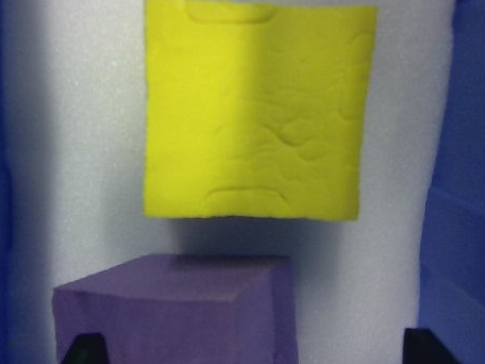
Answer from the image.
(1) Tell me how far into the scene the purple block at x=177, y=341 sits, measured from the camera.
Solution: 12.7 centimeters.
(2) For a two-finger grasp, how wide is the yellow block at x=256, y=110?
Solution: 5.7 centimeters.
(3) In this picture, how far from the camera is the yellow block at x=256, y=110?
Solution: 12.9 centimeters.
